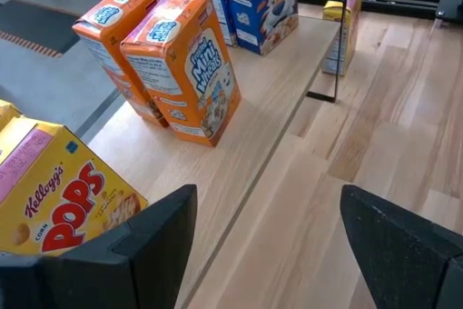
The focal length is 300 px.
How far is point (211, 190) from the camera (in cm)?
27.0
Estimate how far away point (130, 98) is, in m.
0.31
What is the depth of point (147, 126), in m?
0.33
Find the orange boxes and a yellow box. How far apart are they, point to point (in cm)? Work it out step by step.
Orange boxes: at (182, 64), depth: about 22.0 cm
Yellow box: at (36, 195), depth: about 17.7 cm
Offset across the image: about 12.1 cm
Depth offset = 22.0 - 17.7 = 4.3 cm
Total distance = sqrt(offset across the image^2 + depth offset^2) = sqrt(12.1^2 + 4.3^2) = 12.8 cm
